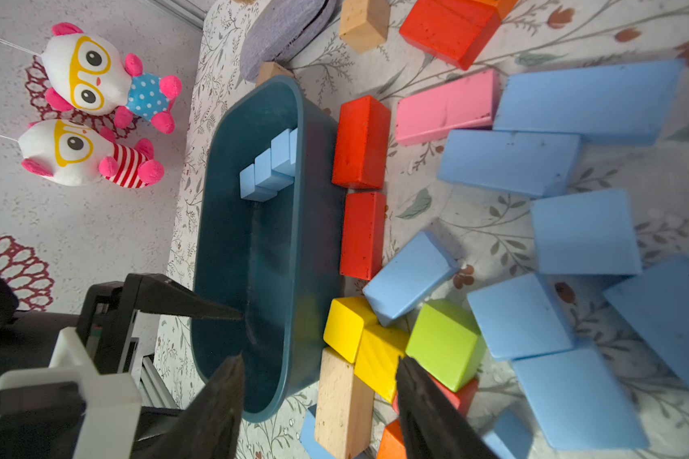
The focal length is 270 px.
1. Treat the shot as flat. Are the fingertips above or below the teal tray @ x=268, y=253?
Below
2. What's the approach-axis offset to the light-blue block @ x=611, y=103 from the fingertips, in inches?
~2.6 in
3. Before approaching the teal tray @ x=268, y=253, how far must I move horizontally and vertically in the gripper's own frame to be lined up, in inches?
2.4 in left, 3.2 in down
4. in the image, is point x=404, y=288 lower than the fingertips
No
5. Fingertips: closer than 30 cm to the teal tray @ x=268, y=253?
Yes
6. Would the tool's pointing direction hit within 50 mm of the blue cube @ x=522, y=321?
No
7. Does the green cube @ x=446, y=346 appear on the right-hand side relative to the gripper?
Yes
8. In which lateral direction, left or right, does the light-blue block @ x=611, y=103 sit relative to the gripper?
Right
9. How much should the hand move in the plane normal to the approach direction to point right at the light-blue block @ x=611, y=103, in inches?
5.0 in right, 3.0 in up
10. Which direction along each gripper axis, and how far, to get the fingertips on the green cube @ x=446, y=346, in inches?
2.5 in right, 1.2 in down, 1.4 in forward
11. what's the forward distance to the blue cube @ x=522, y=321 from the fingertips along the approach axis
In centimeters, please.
~2.6 cm
